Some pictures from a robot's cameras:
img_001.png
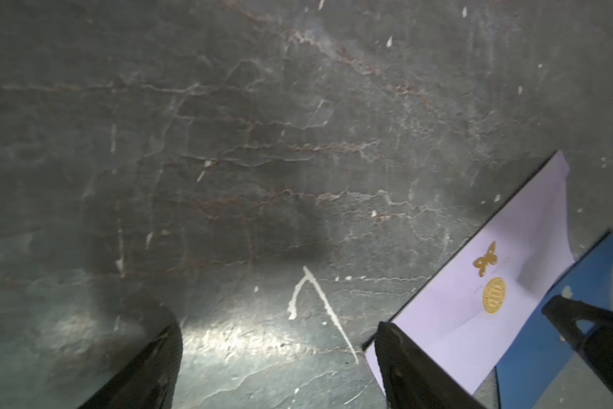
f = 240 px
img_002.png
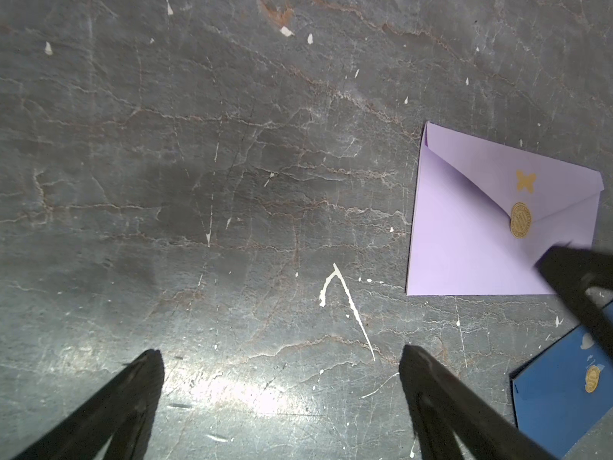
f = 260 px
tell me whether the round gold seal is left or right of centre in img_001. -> Right
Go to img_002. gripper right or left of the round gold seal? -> Left
